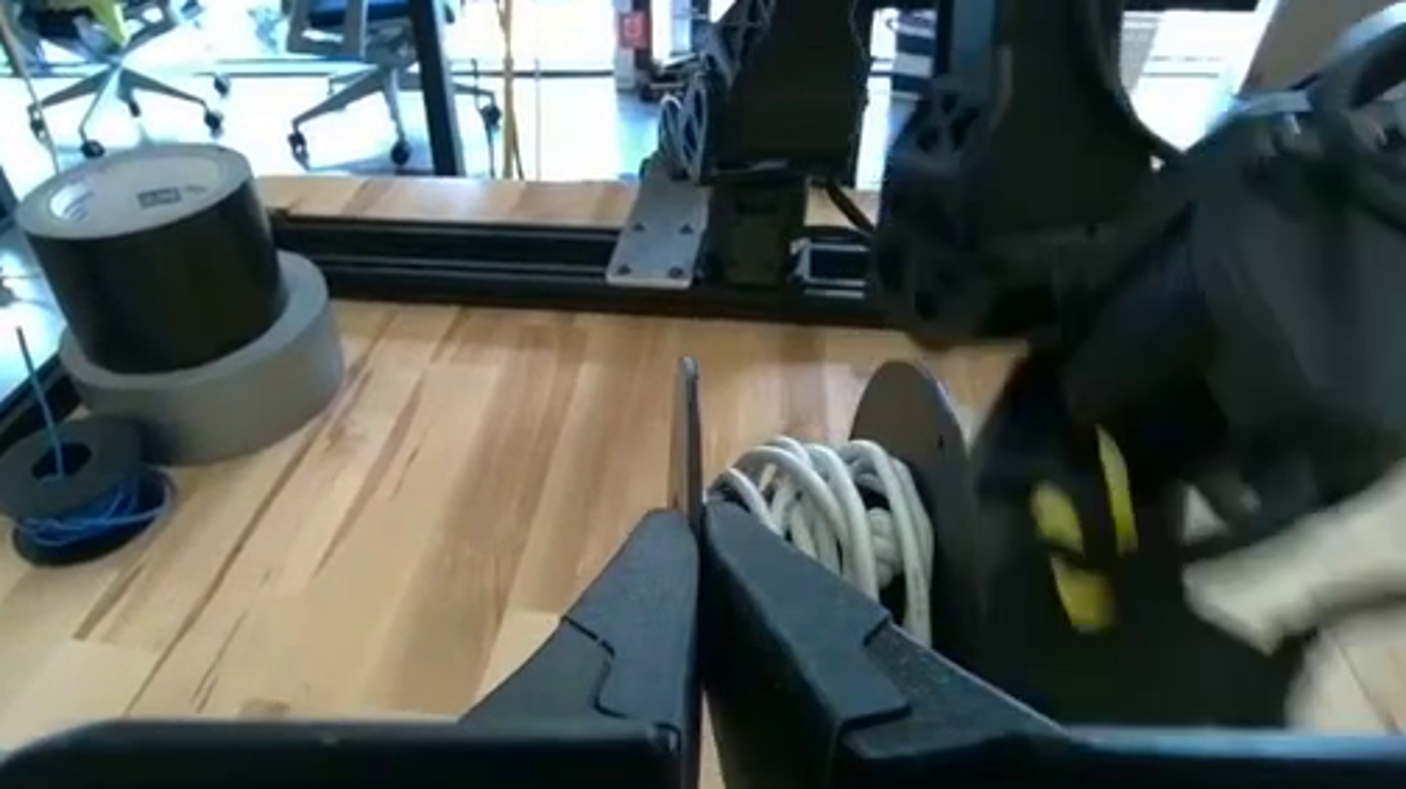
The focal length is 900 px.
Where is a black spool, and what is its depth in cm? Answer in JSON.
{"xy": [143, 224], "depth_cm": 39.9}
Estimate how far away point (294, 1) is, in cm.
271.7
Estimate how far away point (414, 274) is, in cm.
57.2
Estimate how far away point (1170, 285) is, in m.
0.189
